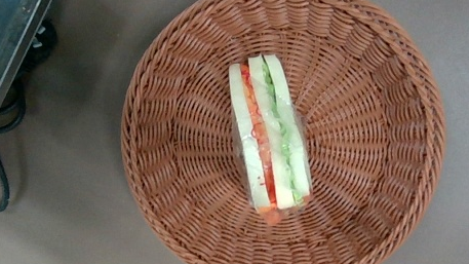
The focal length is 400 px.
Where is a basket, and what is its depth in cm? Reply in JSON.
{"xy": [382, 227], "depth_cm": 38.6}
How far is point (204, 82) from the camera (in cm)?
39.0
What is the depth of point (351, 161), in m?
0.394
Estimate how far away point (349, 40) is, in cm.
35.1
